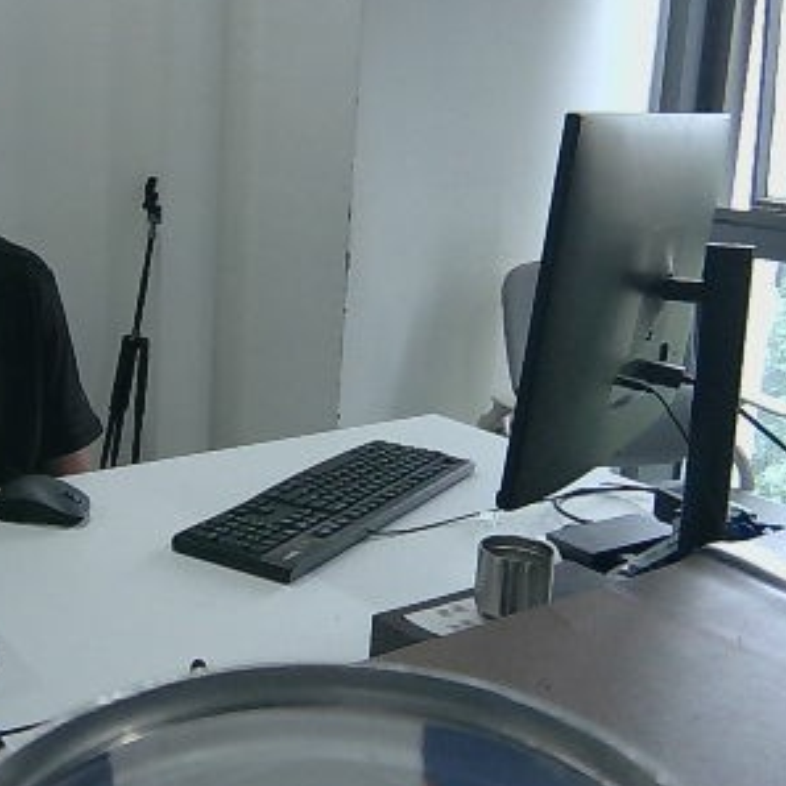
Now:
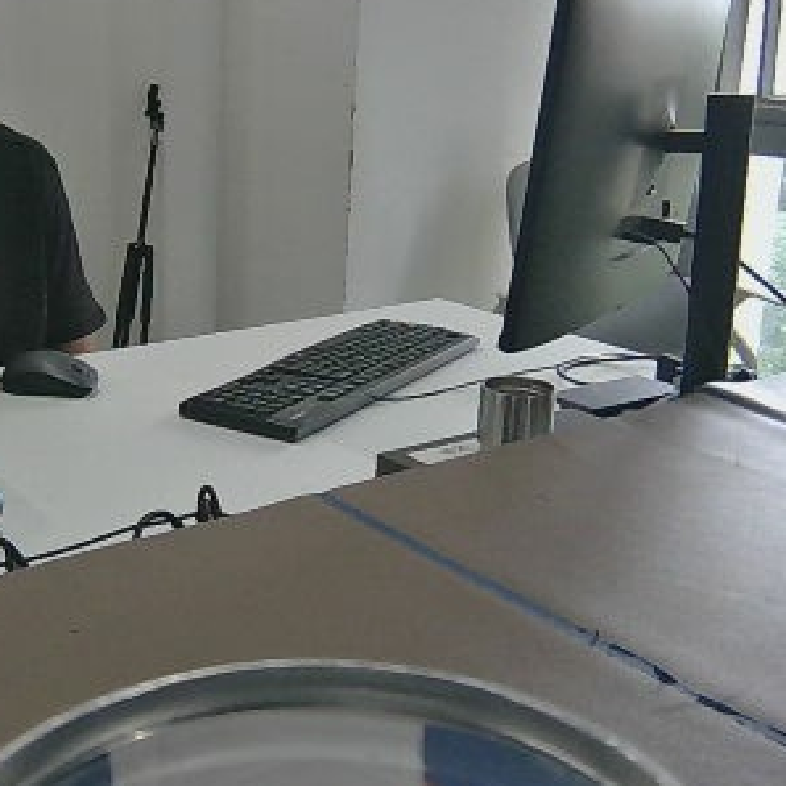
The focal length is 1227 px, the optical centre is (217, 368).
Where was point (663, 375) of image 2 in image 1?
[661, 514]
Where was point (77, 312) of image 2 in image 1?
[73, 427]
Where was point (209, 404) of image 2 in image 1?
[202, 539]
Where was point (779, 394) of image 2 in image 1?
[780, 555]
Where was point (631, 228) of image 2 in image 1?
[631, 374]
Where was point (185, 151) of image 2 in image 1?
[182, 245]
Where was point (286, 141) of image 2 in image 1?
[283, 239]
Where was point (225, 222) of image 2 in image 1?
[221, 317]
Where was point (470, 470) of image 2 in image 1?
[469, 649]
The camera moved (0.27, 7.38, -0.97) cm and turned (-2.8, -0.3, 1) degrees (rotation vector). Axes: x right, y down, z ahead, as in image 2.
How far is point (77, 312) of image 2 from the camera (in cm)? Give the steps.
Match in image 1: (73, 427)
Lens distortion: small
Corrected for the turn = (73, 427) rotated by (2.8, 0.3, -1) degrees = (80, 369)
Disparity in y = 369 - 312 = 57 px
Pixels from centre = 369 - 368 = 1 px
Depth = (focal length * move down - pixels from centre * move ahead) / disparity = (1227 * 7.38 - 1 * (-0.97)) / 57 = (9055.26 - (-0.97)) / 57 = 9056.23 / 57 = 158.9 cm
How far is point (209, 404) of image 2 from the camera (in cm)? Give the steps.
Match in image 1: (202, 539)
Lens distortion: small
Corrected for the turn = (202, 539) rotated by (2.8, 0.3, -1) degrees = (211, 478)
Disparity in y = 478 - 404 = 74 px
Pixels from centre = 478 - 368 = 110 px
Depth = (focal length * move down - pixels from centre * move ahead) / disparity = (1227 * 7.38 - 110 * (-0.97)) / 74 = (9055.26 - (-106.7)) / 74 = 9161.96 / 74 = 123.8 cm
